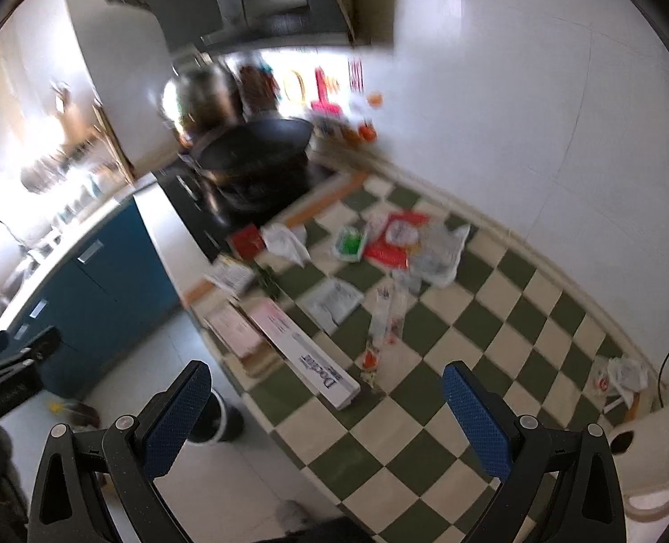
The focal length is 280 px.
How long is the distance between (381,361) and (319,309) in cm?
13.8

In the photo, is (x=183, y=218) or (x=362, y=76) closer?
(x=362, y=76)

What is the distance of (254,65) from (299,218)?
0.641 meters

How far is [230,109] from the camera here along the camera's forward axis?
2.499ft

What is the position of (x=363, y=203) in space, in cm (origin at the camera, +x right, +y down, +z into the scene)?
(6.7, -15.9, 63.2)

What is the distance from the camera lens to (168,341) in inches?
49.88

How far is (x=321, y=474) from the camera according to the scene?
1.030ft

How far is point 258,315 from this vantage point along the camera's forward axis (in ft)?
1.468

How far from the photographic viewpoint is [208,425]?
92.1 centimetres

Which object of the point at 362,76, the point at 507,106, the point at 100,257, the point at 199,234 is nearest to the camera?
the point at 507,106

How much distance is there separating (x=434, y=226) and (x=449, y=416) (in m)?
0.372

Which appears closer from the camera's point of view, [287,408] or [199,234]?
[287,408]

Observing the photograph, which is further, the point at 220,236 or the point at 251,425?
the point at 251,425

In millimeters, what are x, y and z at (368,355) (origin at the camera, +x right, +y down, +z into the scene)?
(53, 130, 414)

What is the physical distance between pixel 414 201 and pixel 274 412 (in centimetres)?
52.6

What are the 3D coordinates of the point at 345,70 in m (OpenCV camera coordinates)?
(0.031, -0.479, 0.531)

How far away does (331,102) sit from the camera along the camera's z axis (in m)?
0.645

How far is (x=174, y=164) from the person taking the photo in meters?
0.904

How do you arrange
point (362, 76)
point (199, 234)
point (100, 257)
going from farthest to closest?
point (100, 257), point (199, 234), point (362, 76)

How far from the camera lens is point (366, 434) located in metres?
0.346

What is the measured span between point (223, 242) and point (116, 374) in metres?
1.315

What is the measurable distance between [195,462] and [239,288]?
1.017 m

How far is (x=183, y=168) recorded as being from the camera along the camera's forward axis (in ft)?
2.835
